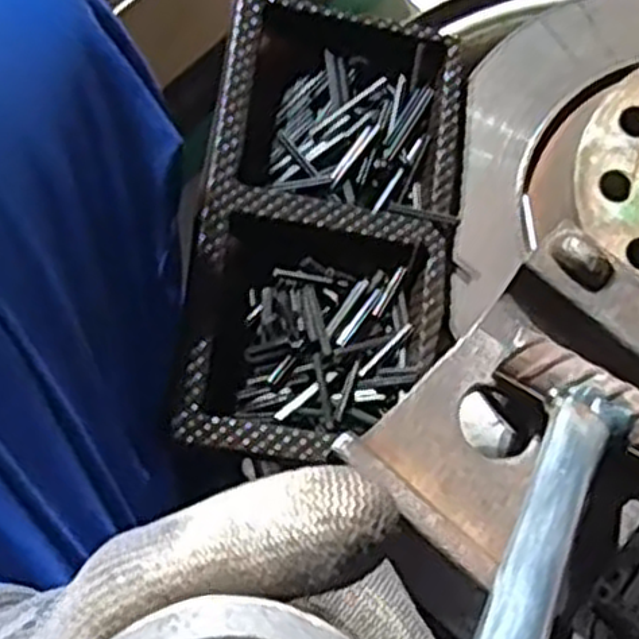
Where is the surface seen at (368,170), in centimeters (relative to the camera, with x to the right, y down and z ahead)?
(2.4, -7.3, 45.3)

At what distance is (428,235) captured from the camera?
0.435 metres

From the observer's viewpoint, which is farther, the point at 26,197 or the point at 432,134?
the point at 432,134

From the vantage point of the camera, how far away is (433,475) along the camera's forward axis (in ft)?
1.201

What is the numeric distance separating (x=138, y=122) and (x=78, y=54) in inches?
1.39

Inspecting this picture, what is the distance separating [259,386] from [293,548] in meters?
0.298

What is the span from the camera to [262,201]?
422 millimetres

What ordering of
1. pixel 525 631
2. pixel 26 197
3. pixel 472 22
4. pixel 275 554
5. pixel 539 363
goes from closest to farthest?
pixel 275 554 → pixel 525 631 → pixel 26 197 → pixel 539 363 → pixel 472 22

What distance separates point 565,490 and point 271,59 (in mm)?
272

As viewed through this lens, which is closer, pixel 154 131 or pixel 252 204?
pixel 154 131

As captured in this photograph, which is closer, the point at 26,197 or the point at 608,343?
the point at 26,197

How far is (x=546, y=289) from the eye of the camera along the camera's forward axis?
37.8 centimetres

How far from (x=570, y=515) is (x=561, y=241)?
0.376 feet

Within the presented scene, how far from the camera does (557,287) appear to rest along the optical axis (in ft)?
1.217

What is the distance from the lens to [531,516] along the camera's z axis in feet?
0.986

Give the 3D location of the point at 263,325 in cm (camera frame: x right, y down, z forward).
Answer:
(-2.6, 0.3, 43.0)

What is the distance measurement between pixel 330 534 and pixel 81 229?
240 mm

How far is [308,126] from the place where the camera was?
1.498 feet

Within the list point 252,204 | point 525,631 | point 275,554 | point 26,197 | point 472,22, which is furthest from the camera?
point 472,22

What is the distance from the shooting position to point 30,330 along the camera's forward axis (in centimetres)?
32.7

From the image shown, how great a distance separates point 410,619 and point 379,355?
268 millimetres

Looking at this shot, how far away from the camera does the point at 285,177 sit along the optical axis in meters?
0.449

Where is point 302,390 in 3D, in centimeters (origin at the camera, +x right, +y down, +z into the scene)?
(-0.8, 3.2, 42.6)
